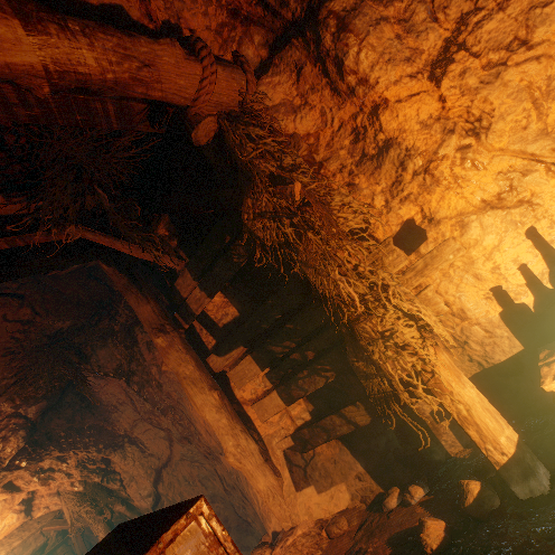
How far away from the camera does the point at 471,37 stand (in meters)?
2.41

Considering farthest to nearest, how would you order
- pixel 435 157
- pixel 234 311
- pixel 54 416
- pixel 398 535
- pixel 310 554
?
pixel 54 416 → pixel 234 311 → pixel 310 554 → pixel 398 535 → pixel 435 157

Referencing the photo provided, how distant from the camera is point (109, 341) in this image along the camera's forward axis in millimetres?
6065

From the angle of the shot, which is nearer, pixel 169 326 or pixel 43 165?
pixel 43 165

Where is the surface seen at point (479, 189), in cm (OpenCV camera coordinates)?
(150, -65, 262)

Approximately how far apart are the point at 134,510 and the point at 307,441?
6242mm

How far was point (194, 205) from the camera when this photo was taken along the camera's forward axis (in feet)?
11.0

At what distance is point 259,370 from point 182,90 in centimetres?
288

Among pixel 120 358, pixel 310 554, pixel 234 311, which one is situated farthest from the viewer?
pixel 120 358

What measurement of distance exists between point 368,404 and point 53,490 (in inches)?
315

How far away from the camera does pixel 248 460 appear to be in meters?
4.15

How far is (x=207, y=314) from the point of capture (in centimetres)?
454

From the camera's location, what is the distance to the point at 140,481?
737 cm

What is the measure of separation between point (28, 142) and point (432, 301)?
11.7ft

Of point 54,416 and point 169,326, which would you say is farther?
point 54,416

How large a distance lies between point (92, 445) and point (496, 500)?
6.99 metres

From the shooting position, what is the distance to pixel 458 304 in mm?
3051

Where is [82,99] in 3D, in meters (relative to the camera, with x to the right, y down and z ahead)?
(-1.40, -1.28, 2.64)

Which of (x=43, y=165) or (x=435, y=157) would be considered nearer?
(x=435, y=157)

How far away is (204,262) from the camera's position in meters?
4.09

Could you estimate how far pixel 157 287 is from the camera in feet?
17.9

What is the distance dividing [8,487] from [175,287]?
233 inches

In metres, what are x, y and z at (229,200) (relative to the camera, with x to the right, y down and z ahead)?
(-0.41, -0.66, 3.11)
